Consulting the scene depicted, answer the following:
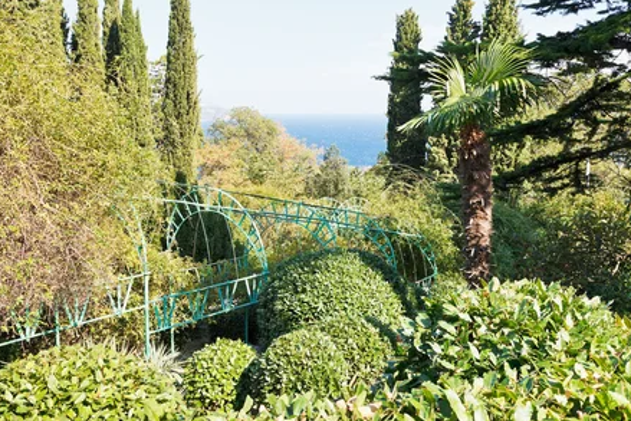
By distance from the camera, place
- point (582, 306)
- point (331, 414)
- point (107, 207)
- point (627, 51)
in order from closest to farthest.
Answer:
1. point (331, 414)
2. point (582, 306)
3. point (107, 207)
4. point (627, 51)

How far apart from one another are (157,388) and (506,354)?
205 centimetres

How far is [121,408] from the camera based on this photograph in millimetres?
2895

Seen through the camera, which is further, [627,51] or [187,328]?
[187,328]

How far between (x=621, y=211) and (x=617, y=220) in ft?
0.63

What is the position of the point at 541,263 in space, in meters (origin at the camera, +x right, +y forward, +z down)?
(3.77, 9.12, 0.90)

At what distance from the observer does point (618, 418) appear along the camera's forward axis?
5.52 ft

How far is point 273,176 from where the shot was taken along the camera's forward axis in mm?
21566

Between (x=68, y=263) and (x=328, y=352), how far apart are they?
98.2 inches

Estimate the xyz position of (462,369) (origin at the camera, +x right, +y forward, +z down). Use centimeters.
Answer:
(66, 243, 72)

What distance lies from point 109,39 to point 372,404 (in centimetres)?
1341

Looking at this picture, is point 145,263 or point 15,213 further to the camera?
point 145,263

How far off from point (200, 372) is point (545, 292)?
11.0 ft

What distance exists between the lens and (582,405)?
1769 millimetres

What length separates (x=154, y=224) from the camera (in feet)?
28.9

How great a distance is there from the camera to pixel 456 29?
1716 cm

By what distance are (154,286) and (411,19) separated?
13.9 meters

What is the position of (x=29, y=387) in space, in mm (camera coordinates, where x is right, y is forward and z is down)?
(-1516, 2770, 937)

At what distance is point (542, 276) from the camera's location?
30.1 feet

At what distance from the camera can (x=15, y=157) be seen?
4208 millimetres

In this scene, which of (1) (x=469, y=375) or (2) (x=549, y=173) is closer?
(1) (x=469, y=375)

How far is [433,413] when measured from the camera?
5.28 ft

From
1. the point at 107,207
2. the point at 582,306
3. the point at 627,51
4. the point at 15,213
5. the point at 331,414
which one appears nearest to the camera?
the point at 331,414
